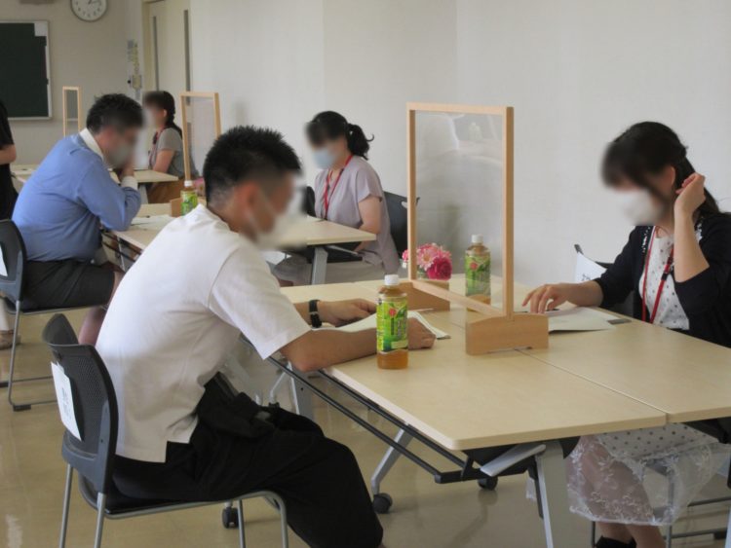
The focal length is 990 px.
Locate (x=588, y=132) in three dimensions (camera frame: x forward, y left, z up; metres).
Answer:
(4.12, -0.92, 0.59)

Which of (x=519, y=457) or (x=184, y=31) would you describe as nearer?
(x=519, y=457)

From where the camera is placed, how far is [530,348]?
2.27 meters

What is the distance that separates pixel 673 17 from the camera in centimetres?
363

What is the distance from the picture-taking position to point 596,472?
2.26 meters

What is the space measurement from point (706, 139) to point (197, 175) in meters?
2.69

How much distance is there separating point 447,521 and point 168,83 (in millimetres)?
7055

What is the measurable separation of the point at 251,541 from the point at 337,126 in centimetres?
208

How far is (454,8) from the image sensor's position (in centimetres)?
528

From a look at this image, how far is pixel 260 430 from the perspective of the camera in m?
2.14

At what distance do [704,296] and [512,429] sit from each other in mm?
849

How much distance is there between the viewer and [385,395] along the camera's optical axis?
1913mm

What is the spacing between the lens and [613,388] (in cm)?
194

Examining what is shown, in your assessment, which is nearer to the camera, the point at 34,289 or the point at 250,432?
the point at 250,432

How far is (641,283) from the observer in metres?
2.61

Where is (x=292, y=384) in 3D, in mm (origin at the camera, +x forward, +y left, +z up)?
(3066, 224, -342)

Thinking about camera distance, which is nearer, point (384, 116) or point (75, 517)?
point (75, 517)

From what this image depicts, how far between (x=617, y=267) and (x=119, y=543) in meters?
1.61

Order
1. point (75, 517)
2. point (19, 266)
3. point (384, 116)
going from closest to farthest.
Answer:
point (75, 517)
point (19, 266)
point (384, 116)

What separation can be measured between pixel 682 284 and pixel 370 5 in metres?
3.68

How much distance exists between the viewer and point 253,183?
210 centimetres

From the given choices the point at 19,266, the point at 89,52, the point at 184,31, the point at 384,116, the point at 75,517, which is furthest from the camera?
the point at 89,52

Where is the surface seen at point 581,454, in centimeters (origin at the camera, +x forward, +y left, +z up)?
(230, -50, -42)
